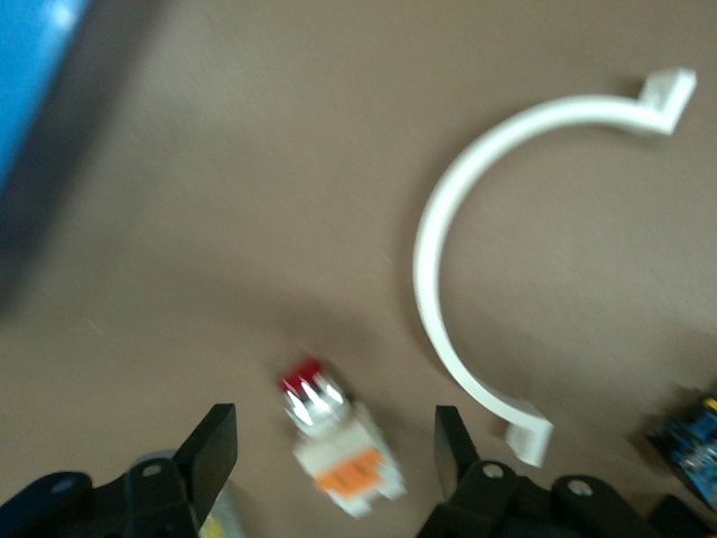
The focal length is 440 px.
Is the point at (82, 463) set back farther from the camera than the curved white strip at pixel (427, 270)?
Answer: Yes
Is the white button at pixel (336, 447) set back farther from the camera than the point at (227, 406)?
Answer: Yes
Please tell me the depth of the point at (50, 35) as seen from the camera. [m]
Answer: Approximately 0.199 m.
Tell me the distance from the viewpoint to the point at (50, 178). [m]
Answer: It's roughly 0.217 m from the lens.
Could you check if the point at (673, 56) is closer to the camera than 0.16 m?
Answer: No
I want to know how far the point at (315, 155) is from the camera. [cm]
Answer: That's 21.7 cm.
